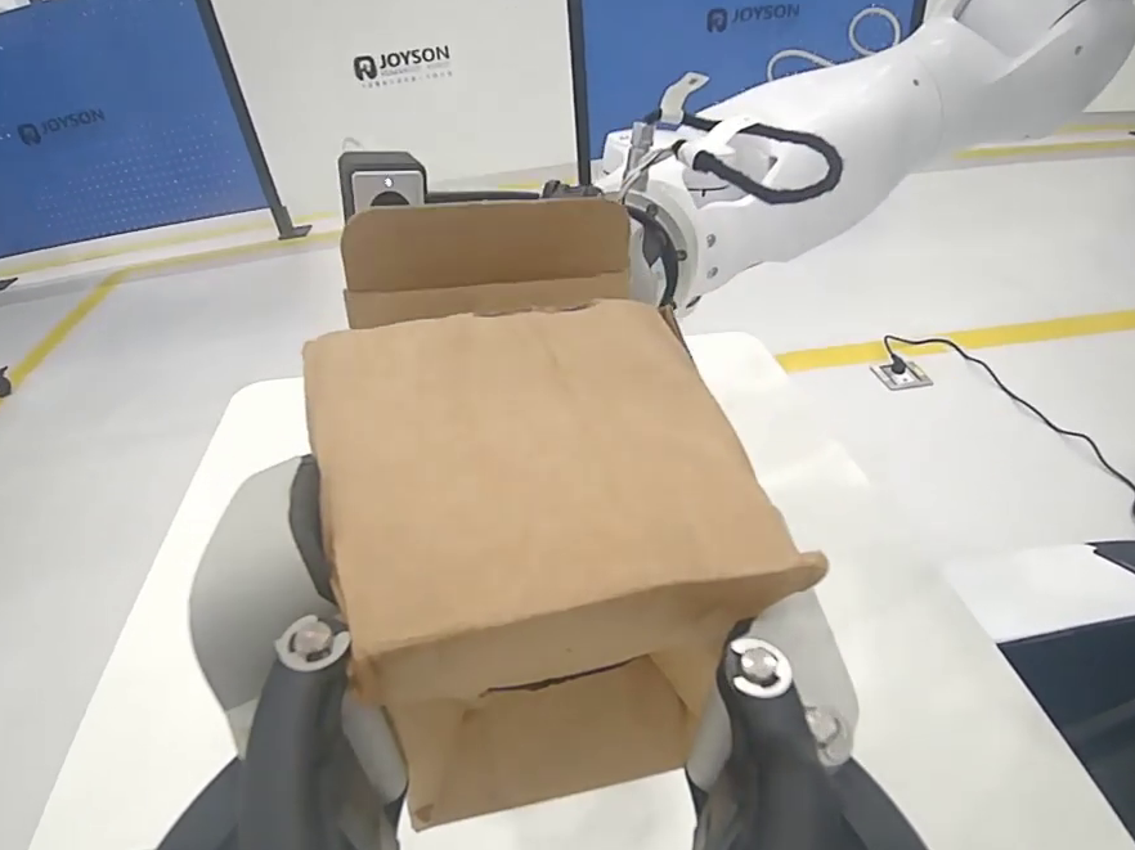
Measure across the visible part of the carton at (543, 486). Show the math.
True size ≈ 7.0 cm
Edge pixels: (324, 536), (738, 442)
Size in the image = √((738 − 324)² + (536 − 442)²) = 425 px
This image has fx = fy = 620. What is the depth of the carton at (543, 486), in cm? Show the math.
Depth = focal length × true size / size in the image = 620 × 7.0 / 425 = 10.2 cm
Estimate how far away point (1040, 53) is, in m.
0.321
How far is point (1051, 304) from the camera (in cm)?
182.6
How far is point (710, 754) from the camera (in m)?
0.092
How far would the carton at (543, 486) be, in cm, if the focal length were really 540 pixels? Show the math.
Depth = focal length × true size / size in the image = 540 × 7.0 / 425 = 8.9 cm
